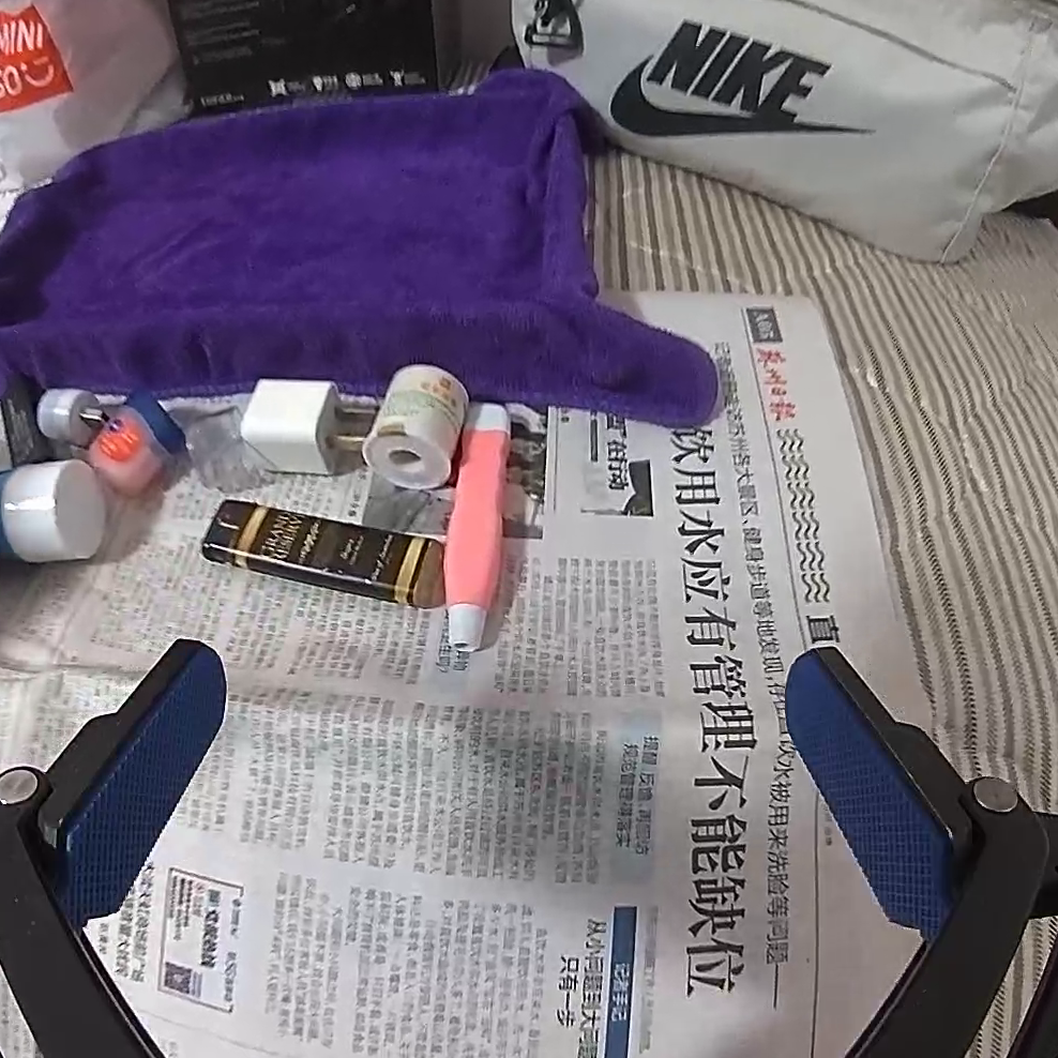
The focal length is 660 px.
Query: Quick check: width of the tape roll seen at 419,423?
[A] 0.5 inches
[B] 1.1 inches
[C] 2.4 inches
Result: [B]
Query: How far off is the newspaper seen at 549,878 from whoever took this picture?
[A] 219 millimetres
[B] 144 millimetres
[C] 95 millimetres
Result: [B]
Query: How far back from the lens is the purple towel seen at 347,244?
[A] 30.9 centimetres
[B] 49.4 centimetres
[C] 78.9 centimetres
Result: [A]
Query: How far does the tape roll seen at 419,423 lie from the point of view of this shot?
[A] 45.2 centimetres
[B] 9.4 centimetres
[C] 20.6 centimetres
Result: [C]
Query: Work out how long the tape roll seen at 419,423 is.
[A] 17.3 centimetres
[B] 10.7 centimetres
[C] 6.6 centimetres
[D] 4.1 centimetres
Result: [D]
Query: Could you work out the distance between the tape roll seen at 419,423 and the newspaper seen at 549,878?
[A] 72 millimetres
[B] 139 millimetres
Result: [B]
